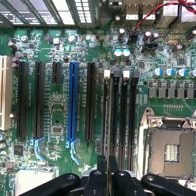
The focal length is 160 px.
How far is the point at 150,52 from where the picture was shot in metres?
0.19

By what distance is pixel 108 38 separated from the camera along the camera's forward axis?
0.629 ft

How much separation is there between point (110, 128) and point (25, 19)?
0.16m

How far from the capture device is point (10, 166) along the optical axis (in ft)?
0.64

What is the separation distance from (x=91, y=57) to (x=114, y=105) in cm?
6.4

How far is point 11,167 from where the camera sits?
0.19 metres

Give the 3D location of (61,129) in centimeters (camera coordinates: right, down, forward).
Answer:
(-4.5, 3.8, 19.3)

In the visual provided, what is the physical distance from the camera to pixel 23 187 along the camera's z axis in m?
0.18

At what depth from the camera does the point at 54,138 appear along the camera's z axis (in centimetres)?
19.3

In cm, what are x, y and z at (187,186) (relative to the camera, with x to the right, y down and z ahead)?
(10.3, 10.1, 18.4)

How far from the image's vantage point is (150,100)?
0.619 feet

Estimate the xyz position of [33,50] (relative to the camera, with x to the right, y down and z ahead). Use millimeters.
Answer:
(-79, -58, 195)

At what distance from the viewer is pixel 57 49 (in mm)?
193

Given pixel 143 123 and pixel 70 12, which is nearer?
pixel 70 12

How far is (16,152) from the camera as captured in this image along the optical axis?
0.19 metres

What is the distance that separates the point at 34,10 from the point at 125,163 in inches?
7.54

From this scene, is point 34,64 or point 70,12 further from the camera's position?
point 34,64

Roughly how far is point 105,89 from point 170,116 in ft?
0.27

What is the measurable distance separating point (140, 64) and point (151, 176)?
12.8 cm

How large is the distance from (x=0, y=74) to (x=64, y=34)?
0.09m
